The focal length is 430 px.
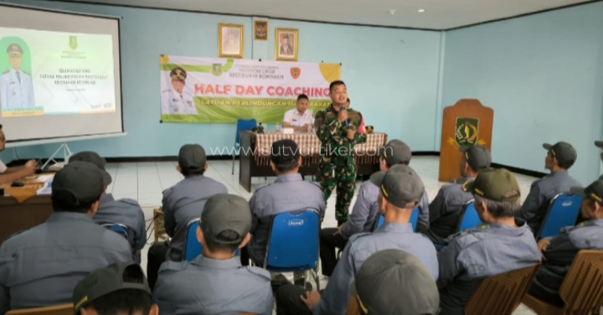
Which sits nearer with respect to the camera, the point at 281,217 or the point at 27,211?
the point at 281,217

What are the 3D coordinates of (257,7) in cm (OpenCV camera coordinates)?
(-78, -265, 757)

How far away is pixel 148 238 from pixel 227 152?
15.9 feet

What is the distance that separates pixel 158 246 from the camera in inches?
103

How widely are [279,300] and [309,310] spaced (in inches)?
6.8

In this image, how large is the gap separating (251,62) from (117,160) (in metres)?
3.19

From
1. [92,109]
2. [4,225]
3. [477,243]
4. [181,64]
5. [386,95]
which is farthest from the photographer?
[386,95]

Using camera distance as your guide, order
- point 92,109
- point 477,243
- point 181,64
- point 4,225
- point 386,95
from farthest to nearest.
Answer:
point 386,95 > point 181,64 > point 92,109 > point 4,225 > point 477,243

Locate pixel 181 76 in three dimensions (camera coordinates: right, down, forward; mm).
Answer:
(-2299, -1546, 8172)

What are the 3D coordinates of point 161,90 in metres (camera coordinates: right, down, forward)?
(-2.67, -1.27, 8.13)

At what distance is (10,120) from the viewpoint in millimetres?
5113

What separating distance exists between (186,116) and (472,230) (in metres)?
7.22

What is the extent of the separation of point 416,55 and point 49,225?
9303mm

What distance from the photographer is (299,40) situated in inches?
347

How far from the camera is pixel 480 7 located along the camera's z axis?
717cm

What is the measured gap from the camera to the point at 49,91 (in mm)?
5527

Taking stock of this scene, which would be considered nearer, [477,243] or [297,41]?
[477,243]

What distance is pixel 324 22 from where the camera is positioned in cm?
893

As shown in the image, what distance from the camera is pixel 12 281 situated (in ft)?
4.75

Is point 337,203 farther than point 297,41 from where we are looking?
No

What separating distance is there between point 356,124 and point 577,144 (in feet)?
15.2

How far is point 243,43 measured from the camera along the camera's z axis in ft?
27.6

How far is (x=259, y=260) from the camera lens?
8.55ft
